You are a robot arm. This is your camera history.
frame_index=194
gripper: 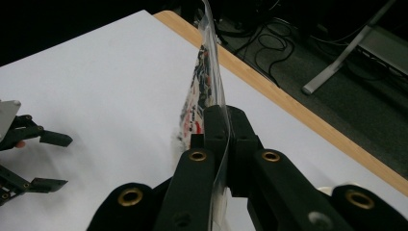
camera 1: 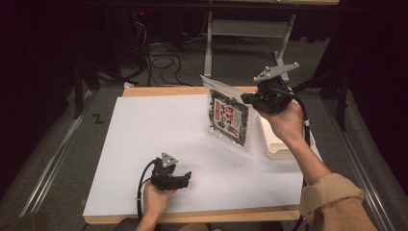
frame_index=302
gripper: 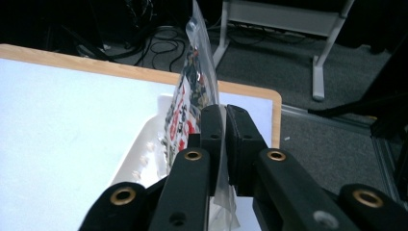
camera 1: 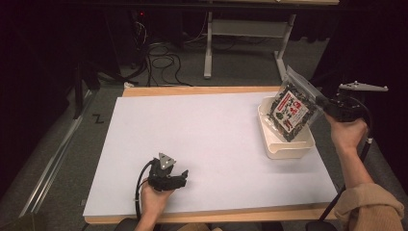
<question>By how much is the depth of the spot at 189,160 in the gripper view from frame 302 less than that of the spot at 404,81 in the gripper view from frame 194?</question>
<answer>145.8 centimetres</answer>
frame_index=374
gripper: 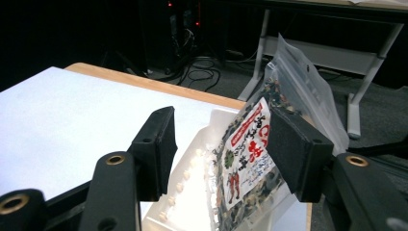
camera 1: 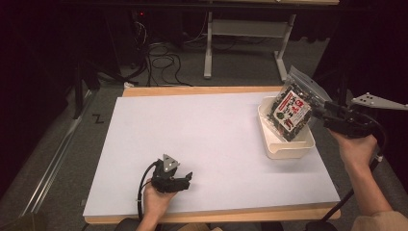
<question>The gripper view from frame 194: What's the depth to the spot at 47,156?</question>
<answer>roughly 34.3 centimetres</answer>
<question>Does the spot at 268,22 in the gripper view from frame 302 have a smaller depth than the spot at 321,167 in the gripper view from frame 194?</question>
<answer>no</answer>
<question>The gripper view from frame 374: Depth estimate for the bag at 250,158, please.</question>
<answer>roughly 25.1 centimetres</answer>
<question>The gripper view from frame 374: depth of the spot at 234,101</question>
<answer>roughly 54.1 centimetres</answer>
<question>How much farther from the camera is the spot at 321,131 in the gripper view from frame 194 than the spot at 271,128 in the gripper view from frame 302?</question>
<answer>6.5 centimetres</answer>
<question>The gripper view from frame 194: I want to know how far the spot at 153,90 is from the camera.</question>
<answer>roughly 44.0 centimetres</answer>
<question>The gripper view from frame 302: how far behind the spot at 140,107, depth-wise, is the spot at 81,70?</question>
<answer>roughly 8.3 centimetres</answer>
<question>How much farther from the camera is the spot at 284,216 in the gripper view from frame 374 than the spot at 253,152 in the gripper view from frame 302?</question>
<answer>23.4 centimetres</answer>
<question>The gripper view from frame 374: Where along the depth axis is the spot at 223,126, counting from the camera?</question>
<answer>roughly 36.4 centimetres</answer>
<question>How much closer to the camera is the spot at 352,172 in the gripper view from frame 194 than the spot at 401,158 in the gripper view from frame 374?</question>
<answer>74.8 centimetres</answer>
